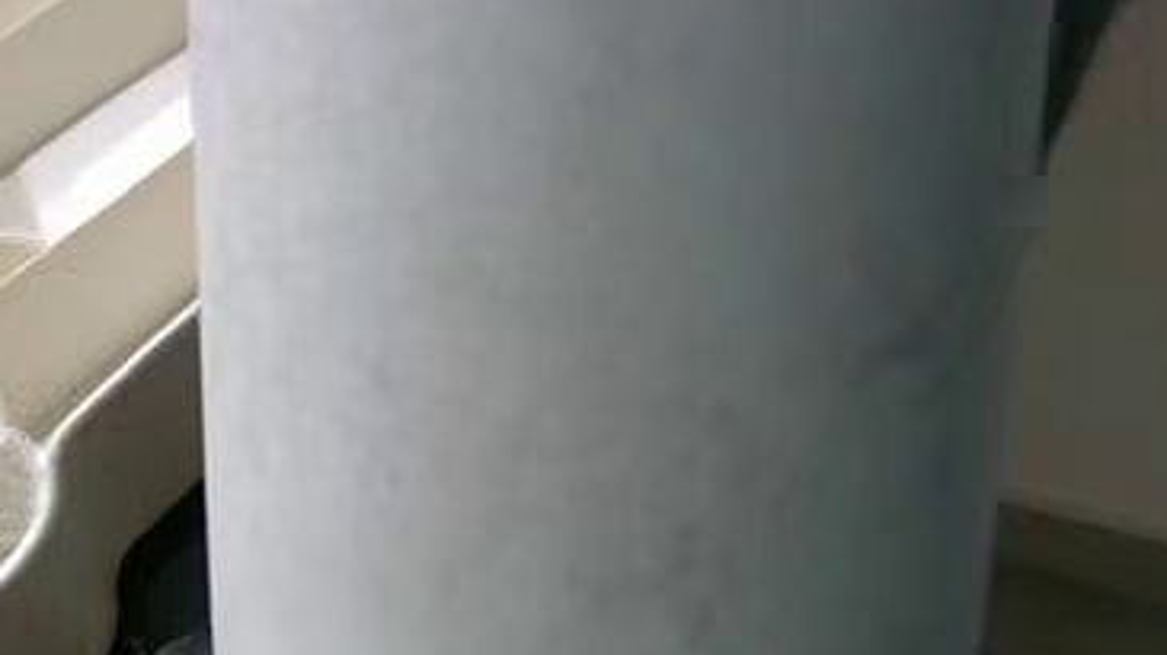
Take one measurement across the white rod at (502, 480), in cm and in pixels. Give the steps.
Physical size ≈ 3.6 cm
Edge pixels: (212, 480), (992, 480)
Size in pixels = 992 - 212 = 780 px
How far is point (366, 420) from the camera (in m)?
0.05
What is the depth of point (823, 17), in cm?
5.0
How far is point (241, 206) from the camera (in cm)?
5.7
